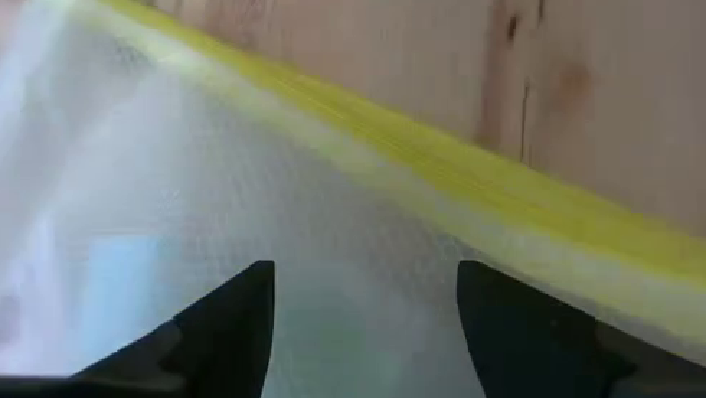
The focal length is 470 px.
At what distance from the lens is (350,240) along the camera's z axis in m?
0.134

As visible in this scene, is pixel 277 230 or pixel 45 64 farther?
pixel 45 64

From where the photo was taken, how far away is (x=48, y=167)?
0.650ft

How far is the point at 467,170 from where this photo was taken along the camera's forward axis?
0.415 ft

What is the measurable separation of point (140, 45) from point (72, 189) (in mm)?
67

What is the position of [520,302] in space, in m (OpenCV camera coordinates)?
(0.030, 0.018, 0.084)

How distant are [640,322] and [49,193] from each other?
0.709 feet

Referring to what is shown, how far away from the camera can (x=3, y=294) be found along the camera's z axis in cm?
19.5

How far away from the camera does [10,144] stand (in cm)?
21.2

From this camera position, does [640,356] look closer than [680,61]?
Yes

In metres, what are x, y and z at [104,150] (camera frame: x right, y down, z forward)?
(-0.102, -0.020, 0.184)

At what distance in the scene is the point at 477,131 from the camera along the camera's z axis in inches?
5.23

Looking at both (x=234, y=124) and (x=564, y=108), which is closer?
(x=564, y=108)

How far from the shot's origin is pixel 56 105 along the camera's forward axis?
0.201m

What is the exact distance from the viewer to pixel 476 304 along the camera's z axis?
98mm

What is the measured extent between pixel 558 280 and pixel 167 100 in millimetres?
145

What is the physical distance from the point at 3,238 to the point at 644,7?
25.7cm
